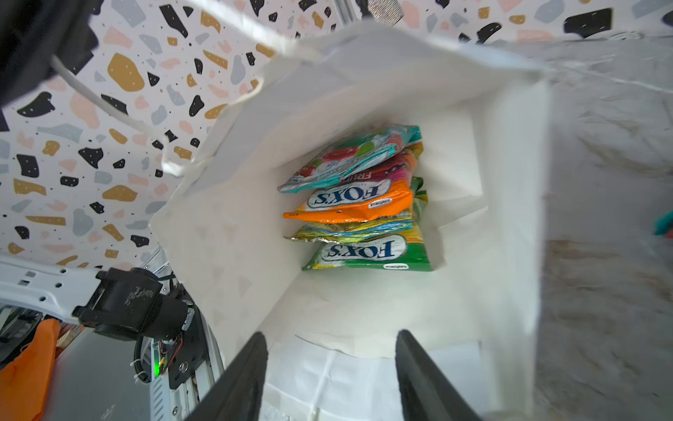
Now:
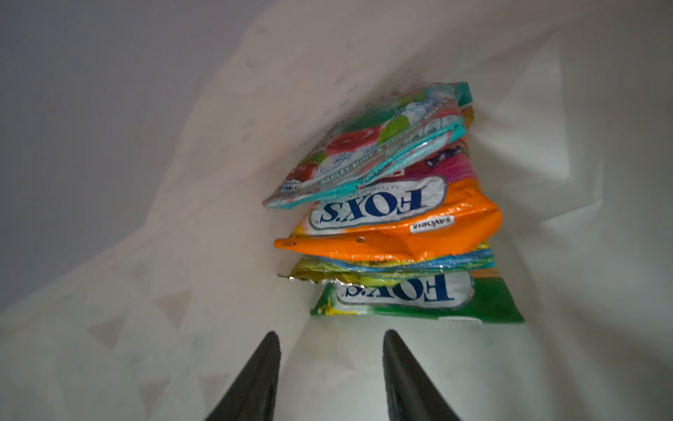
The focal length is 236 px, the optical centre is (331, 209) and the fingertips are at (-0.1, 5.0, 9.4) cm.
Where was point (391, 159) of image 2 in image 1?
[358, 163]
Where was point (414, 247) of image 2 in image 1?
[368, 215]
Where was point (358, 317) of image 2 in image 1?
[334, 269]
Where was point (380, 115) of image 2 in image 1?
[358, 140]
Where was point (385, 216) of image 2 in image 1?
[355, 200]
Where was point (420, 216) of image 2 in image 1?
[374, 199]
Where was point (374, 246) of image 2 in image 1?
[346, 215]
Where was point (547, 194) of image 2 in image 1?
[466, 203]
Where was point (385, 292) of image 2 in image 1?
[353, 253]
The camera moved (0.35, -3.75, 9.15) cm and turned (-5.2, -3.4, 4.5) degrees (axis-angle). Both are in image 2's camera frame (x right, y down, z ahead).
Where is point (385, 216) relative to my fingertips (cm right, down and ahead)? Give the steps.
In image 1: (355, 200)
Lens distortion: small
With the camera's turn undone = (355, 200) rotated by (5.2, 3.4, -4.5) degrees = (368, 176)
Shift in y = 176 − 216 = -40 px
Pixels from centre = 176 − 209 = -33 px
Depth = (focal length × move down − pixels from centre × move ahead) / shift = (236 × (-3.75) − (-33) × 9.15) / (-40) = (-885 − (-301.95)) / (-40) = -583.05 / (-40) = 14.6 cm
Right of the camera = (x − centre x) × depth / focal length = (385 − 331) × 14.6 / 236 = 3.3 cm
Down from the camera = (y − centre y) × depth / focal length = (216 − 209) × 14.6 / 236 = 0.4 cm
Offset = (right, down, depth) − fingertips = (3.3, 0.4, 14.6) − (-0.1, 5.0, 9.4) = (3.4, -4.6, 5.2) cm
Is that point where the fingertips would close? no
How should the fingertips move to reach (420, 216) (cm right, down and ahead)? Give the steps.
In image 1: (374, 199)
Lens distortion: small
With the camera's turn undone = (374, 199) rotated by (5.2, 3.4, -4.5) degrees = (387, 173)
Shift in y = 173 − 216 = -43 px
Pixels from centre = 173 − 209 = -36 px
Depth = (focal length × move down − pixels from centre × move ahead) / shift = (236 × (-3.75) − (-36) × 9.15) / (-43) = (-885 − (-329.4)) / (-43) = -555.6 / (-43) = 12.9 cm
Right of the camera = (x − centre x) × depth / focal length = (420 − 331) × 12.9 / 236 = 4.9 cm
Down from the camera = (y − centre y) × depth / focal length = (216 − 209) × 12.9 / 236 = 0.4 cm
Offset = (right, down, depth) − fingertips = (4.9, 0.4, 12.9) − (-0.1, 5.0, 9.4) = (5.0, -4.6, 3.5) cm
Is that point where the fingertips would close? no
